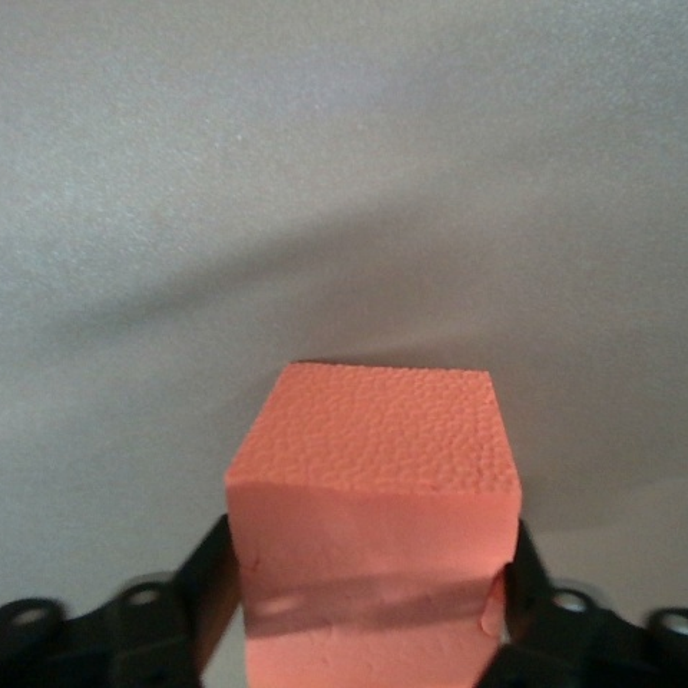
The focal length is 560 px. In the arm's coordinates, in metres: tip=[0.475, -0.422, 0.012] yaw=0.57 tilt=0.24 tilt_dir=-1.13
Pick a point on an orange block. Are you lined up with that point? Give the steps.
Orange block: pixel (369, 475)
Going straight down, the gripper lands at: (372, 560)
Offset right in the image ≈ 0.005 m
Offset up in the image ≈ 0.053 m
Image right, in the arm's axes = (cos(yaw), sin(yaw)) = (cos(0.57), sin(0.57)) = (0.842, 0.540)
Image up, in the arm's axes = (-sin(yaw), cos(yaw)) = (-0.540, 0.842)
Move = offset right · image right + offset up · image up = 0.005 · (0.842, 0.540) + 0.053 · (-0.540, 0.842) = (-0.024, 0.047) m
New position = tip + move = (0.475, -0.422) + (-0.024, 0.047) = (0.451, -0.375) m
Distance to move = √((-0.024)² + 0.047²) = 0.053 m
Lined up (within 0.02 m)? 0.053 ≥ 0.02, so no
